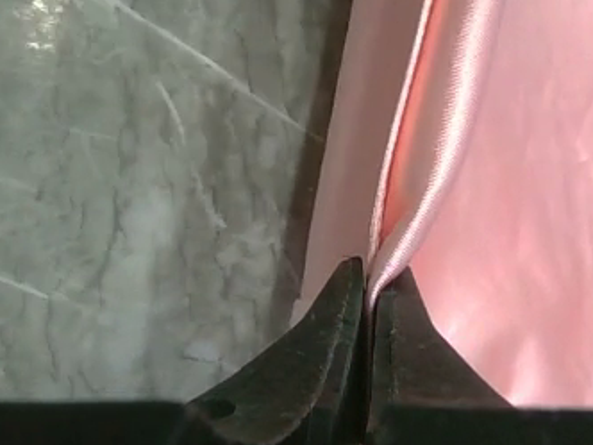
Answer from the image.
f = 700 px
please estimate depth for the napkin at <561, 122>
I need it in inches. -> 11.1 in
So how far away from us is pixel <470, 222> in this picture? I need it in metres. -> 0.255 m
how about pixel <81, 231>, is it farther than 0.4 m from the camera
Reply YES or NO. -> NO
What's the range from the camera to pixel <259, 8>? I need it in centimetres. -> 20.9 cm
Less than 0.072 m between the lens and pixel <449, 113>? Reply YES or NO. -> NO
